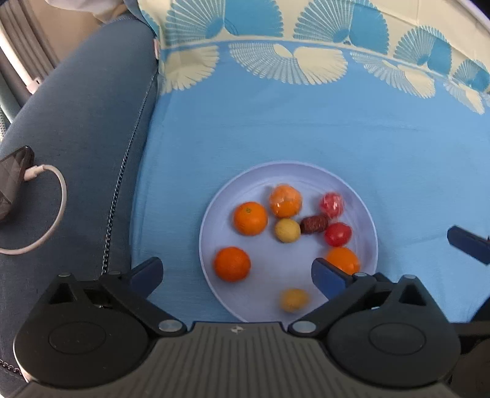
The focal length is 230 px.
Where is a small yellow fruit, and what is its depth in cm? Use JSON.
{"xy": [287, 230], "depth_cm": 24.5}
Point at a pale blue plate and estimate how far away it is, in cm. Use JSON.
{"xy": [288, 165], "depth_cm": 28.2}
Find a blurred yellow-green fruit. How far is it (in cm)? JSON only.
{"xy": [294, 300], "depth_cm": 21.8}
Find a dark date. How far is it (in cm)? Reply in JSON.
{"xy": [314, 223], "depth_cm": 24.8}
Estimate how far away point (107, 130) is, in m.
0.250
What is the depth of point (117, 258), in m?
0.230
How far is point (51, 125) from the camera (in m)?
0.182
